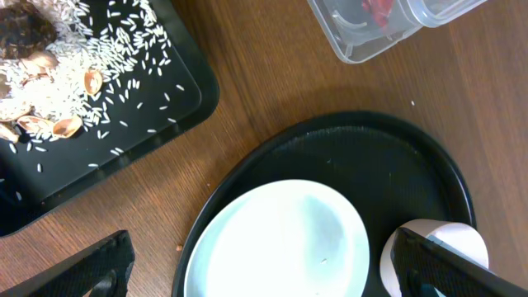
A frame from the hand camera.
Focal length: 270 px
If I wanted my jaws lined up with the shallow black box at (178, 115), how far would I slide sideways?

left: 73 millimetres

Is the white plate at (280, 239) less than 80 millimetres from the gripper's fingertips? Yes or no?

no

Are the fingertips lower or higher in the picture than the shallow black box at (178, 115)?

lower

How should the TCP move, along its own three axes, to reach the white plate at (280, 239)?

right: 16 millimetres, then down: 126 millimetres, then forward: 129 millimetres

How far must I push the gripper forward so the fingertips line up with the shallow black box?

147 millimetres

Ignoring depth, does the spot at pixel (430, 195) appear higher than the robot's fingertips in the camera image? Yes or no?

yes

